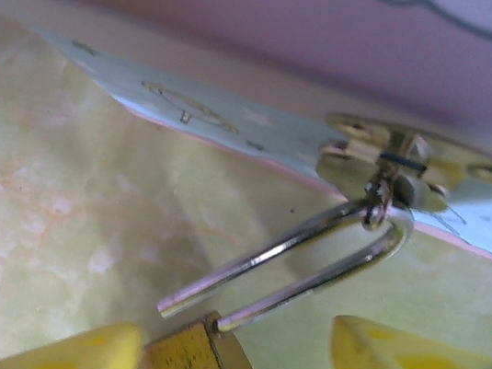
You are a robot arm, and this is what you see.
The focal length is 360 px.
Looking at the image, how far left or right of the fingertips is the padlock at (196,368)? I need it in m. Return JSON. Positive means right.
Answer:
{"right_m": -0.009}
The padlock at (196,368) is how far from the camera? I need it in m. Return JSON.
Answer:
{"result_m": 0.086}
